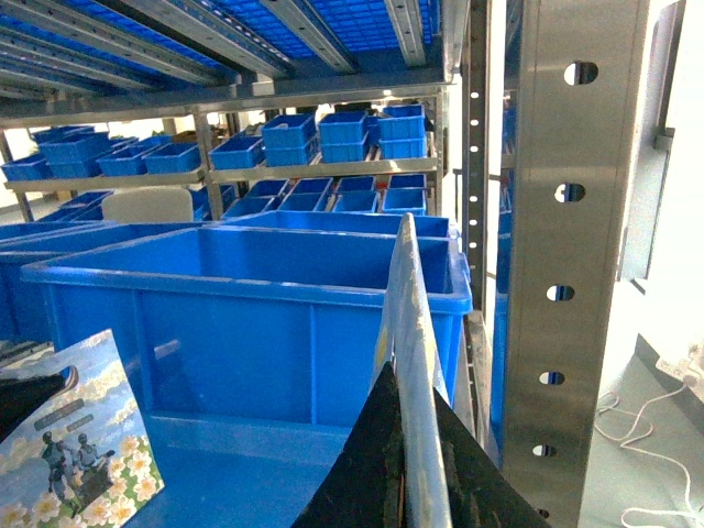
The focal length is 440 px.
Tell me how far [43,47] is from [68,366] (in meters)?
0.65

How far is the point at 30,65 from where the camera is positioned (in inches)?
31.98

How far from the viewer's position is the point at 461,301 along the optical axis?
15.19 inches

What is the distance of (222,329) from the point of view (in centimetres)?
43.5

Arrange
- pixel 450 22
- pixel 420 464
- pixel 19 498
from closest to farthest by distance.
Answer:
1. pixel 420 464
2. pixel 19 498
3. pixel 450 22

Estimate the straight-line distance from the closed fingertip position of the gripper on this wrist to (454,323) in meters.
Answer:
0.32

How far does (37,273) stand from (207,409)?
229 millimetres

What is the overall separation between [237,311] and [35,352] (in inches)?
22.96

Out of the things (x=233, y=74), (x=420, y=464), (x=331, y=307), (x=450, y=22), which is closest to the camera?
(x=420, y=464)

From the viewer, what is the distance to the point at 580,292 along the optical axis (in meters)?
0.21

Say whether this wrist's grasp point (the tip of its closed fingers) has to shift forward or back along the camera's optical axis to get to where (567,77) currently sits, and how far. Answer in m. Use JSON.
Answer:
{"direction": "forward", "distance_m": 0.080}

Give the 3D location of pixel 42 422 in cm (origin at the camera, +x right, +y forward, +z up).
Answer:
(-22.8, 31.4, -10.9)

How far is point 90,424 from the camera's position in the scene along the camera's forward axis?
34.5cm

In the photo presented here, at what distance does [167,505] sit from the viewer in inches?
14.99

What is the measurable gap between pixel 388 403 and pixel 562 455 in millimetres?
218

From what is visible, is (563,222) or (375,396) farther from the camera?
(563,222)

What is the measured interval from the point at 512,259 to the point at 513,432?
0.10 metres

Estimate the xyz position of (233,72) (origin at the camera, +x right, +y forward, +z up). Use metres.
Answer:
(-0.273, 0.947, 0.432)

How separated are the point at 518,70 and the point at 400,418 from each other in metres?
0.17

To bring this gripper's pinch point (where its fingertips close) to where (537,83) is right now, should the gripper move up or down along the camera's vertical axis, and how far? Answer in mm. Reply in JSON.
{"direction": "up", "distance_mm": 102}

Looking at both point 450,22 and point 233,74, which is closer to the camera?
point 450,22

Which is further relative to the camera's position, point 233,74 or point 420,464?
point 233,74

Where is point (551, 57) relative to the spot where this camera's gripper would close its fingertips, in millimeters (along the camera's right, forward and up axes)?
(70, 79, 111)

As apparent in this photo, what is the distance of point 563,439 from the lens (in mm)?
245

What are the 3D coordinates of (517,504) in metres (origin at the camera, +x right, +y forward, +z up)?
(0.022, 0.062, -0.033)

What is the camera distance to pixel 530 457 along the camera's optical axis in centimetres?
25.4

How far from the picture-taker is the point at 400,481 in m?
0.07
